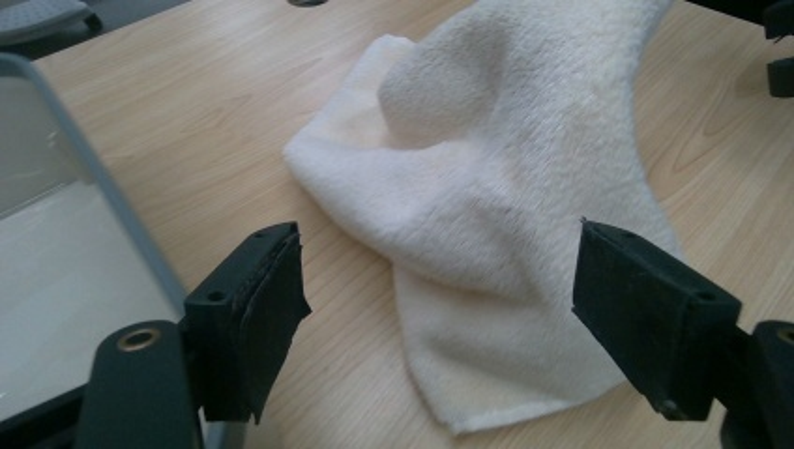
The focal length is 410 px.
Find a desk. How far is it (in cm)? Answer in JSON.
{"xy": [206, 122], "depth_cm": 30.9}
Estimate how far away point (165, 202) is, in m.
0.263
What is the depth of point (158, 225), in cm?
25.2
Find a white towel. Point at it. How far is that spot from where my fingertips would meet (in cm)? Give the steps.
Where the fingertips would meet: at (431, 251), depth: about 11.4 cm
White towel: at (506, 188), depth: about 16.2 cm
Forward = object depth - fingertip depth = 16.2 - 11.4 = 4.8 cm
Right of the fingertips: about 3.4 cm
Down from the fingertips: about -2.2 cm
Total distance = sqrt(forward^2 + right^2 + down^2) = sqrt(4.8^2 + 3.4^2 + (-2.2)^2) = 6.3 cm
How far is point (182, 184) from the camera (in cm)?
27.2
